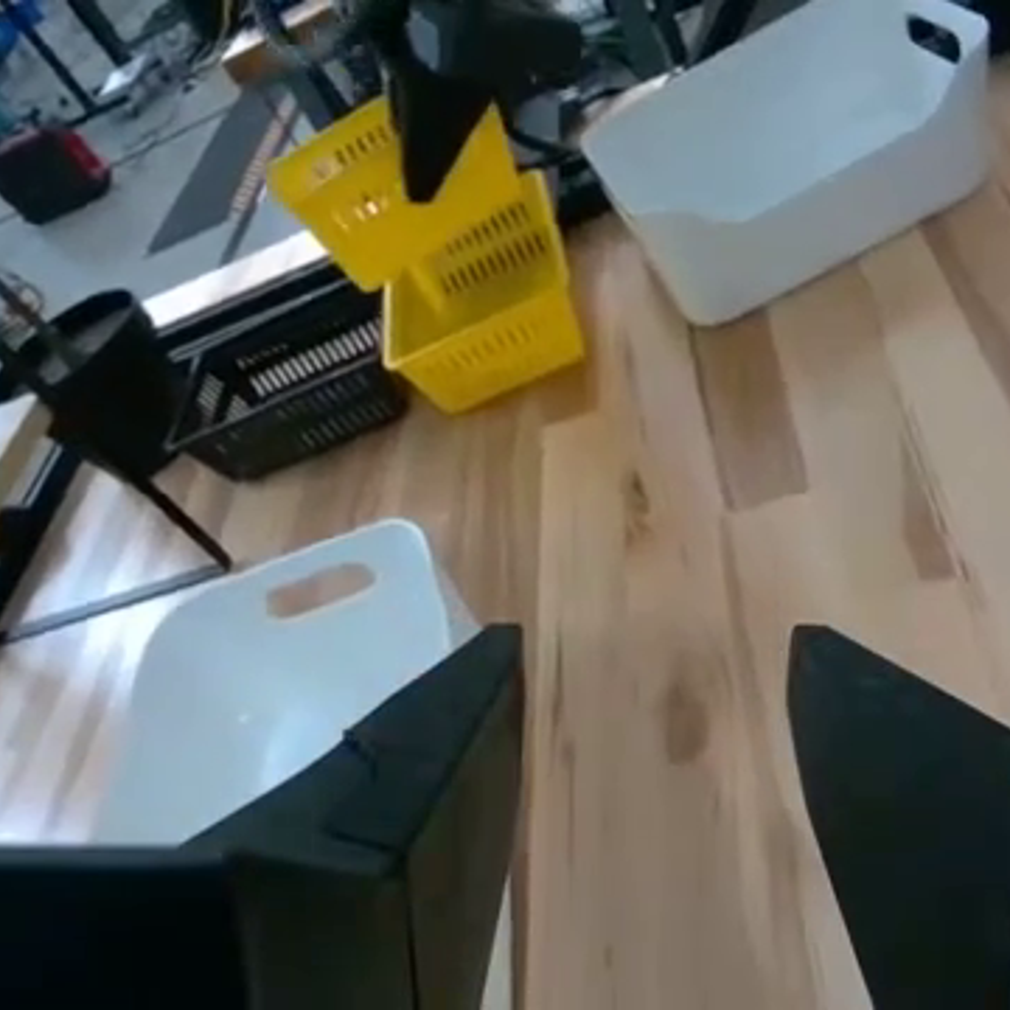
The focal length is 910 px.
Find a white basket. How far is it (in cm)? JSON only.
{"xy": [809, 141], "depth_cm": 56.4}
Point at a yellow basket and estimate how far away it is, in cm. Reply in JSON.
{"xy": [458, 363], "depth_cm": 52.5}
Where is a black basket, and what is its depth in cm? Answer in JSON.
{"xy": [265, 368], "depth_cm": 66.3}
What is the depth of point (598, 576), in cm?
42.7
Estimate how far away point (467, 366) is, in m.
0.528
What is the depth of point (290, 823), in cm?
6.2
